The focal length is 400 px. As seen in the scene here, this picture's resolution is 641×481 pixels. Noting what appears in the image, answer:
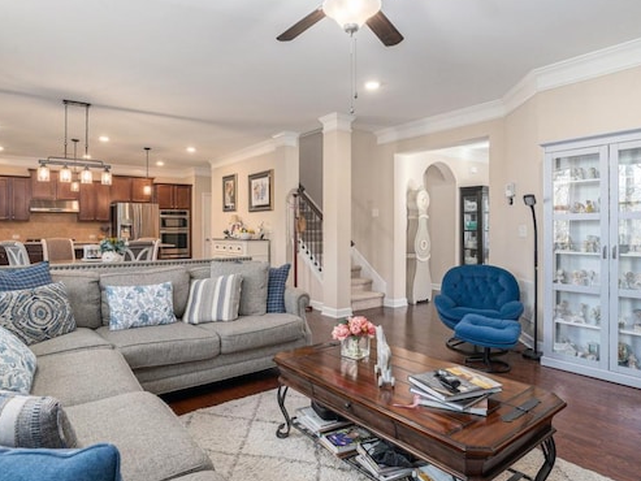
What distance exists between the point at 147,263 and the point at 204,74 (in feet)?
6.24

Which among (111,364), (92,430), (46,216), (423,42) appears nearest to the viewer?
(92,430)

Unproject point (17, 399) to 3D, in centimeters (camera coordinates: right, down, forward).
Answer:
(-68, 35, 88)

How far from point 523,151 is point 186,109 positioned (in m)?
3.96

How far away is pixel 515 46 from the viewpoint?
10.8 feet

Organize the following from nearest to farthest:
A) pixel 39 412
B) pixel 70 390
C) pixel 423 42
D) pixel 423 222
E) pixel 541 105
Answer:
1. pixel 39 412
2. pixel 70 390
3. pixel 423 42
4. pixel 541 105
5. pixel 423 222

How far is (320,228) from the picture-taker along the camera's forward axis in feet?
23.8

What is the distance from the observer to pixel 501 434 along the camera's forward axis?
1.57m

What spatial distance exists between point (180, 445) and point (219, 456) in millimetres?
889

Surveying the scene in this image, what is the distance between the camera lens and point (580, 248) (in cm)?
372

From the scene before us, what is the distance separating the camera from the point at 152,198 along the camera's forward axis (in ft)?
30.9

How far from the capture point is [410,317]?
5640mm

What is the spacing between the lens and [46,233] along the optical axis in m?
8.33

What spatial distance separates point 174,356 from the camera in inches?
110

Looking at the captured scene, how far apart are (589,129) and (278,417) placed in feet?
11.7

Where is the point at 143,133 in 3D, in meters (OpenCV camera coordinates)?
(-2.77, -1.68, 6.09)

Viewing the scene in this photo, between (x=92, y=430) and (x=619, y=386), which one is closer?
(x=92, y=430)

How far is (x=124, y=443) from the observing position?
1.41m

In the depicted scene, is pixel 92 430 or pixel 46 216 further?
pixel 46 216

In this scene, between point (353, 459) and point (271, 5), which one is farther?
point (271, 5)

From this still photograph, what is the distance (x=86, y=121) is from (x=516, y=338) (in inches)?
227

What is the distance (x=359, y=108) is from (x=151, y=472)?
4606 millimetres

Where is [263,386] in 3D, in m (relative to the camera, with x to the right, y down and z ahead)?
(-0.46, 1.15, 3.19)
